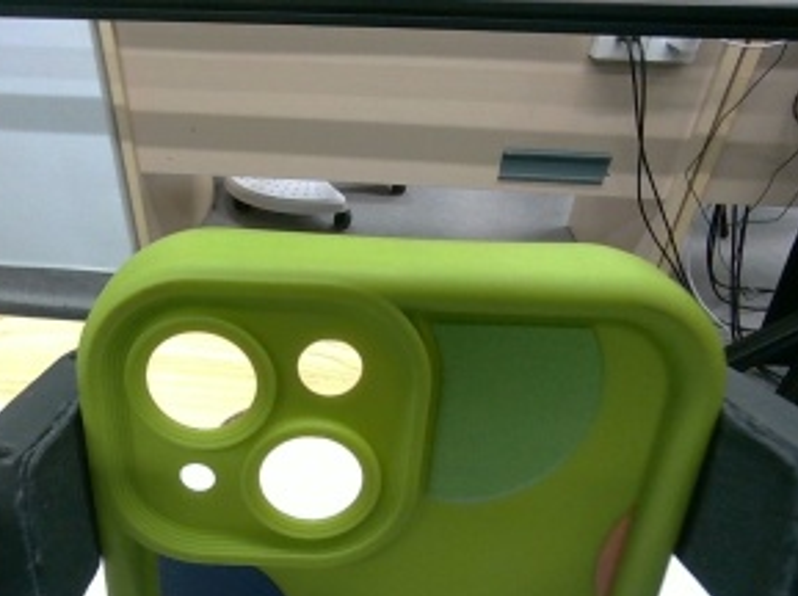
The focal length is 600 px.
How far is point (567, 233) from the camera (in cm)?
184.4
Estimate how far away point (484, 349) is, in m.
0.073
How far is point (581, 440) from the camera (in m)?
0.077
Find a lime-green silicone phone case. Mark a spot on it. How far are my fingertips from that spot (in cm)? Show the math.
Where the fingertips would meet: pixel (368, 376), depth ≈ 11.2 cm
Lime-green silicone phone case: pixel (520, 423), depth ≈ 7.7 cm
Forward = object depth - fingertip depth = 7.7 - 11.2 = -3.5 cm
Right of the fingertips ≈ 1.7 cm
Down from the fingertips ≈ 0.3 cm
Straight-line distance = √(forward² + right² + down²) = √((-3.5)² + 1.7² + 0.3²) = 3.9 cm
